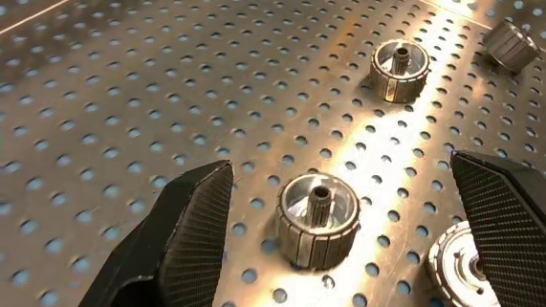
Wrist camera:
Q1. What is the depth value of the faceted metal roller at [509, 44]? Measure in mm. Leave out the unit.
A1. 255

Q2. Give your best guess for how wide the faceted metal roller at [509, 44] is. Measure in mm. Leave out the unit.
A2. 34

